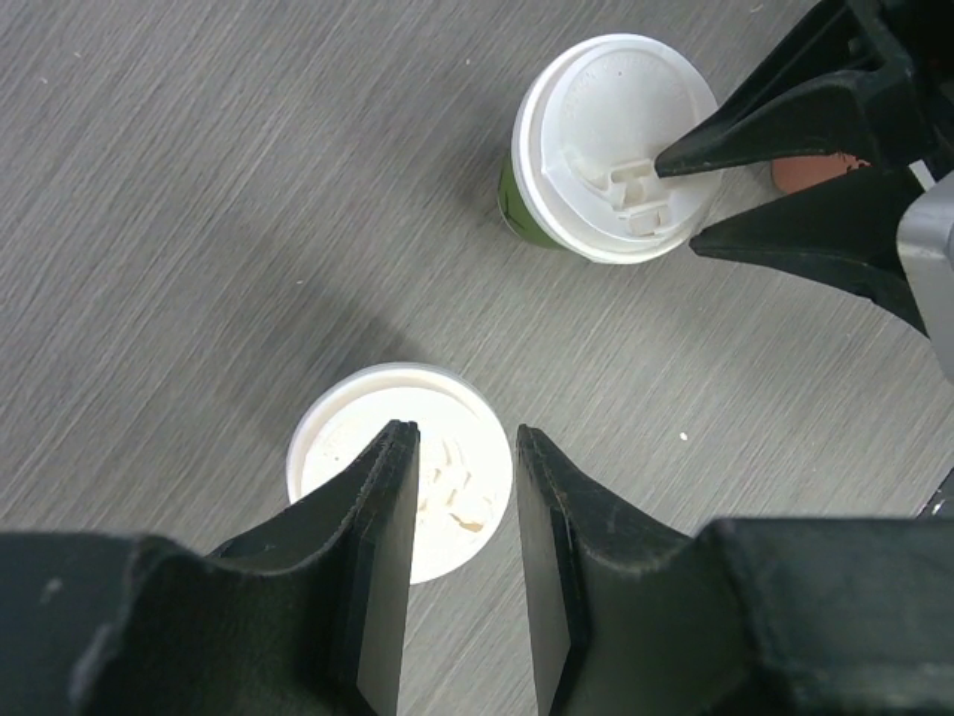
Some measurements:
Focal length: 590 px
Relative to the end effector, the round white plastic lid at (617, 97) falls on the right.
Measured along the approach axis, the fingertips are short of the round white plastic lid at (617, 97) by 138 mm.
